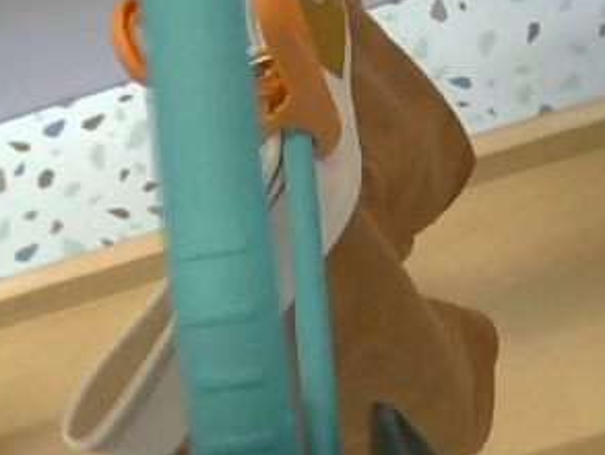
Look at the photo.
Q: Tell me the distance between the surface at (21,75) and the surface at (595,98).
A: 412 millimeters
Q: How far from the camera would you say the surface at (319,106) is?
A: 128 millimeters
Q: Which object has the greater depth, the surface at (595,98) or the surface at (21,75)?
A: the surface at (21,75)
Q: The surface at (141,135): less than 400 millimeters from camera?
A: nope
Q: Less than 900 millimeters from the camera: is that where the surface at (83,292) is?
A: yep
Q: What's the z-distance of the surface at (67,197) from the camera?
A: 637 millimeters
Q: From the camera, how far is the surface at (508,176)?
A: 577 millimeters
